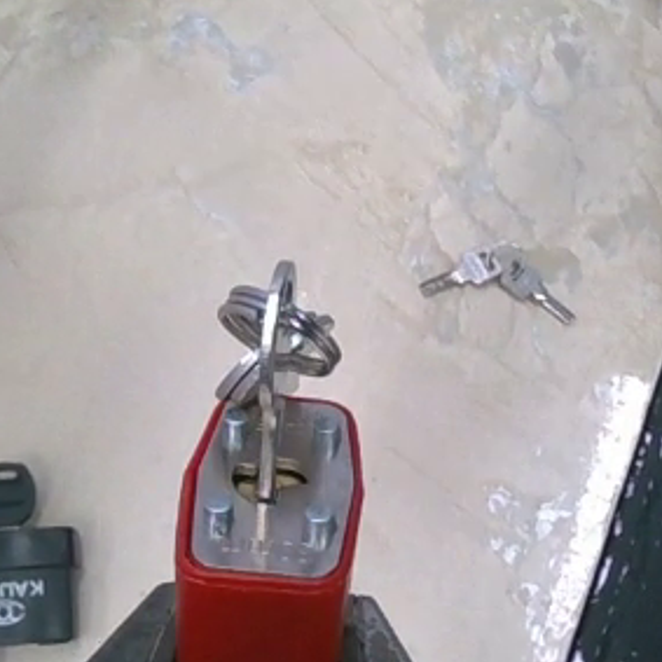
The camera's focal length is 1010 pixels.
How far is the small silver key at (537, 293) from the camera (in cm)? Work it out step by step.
Actual size ≈ 4.1 cm
Endpoints: (506, 268), (572, 321)
Apparent size = √((572 - 506)² + (321 - 268)²) = 85 px
Distance from the camera = focal length × actual size / apparent size = 1010 × 4.1 / 85 = 48.7 cm
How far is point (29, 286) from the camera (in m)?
0.473
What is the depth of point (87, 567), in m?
0.443
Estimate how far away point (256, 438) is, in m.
0.112
